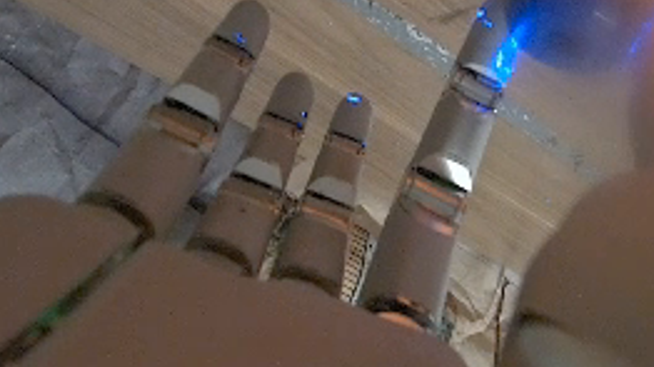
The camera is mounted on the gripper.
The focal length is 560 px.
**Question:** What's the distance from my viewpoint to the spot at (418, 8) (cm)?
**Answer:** 24.1

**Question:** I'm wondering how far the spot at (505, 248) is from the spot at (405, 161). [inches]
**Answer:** 7.8

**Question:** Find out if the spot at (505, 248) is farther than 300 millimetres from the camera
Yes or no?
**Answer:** Yes.

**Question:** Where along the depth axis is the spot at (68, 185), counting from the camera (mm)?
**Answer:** 440

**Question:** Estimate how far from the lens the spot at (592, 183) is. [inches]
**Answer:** 13.6

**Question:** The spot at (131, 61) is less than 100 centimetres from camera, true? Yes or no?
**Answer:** Yes.

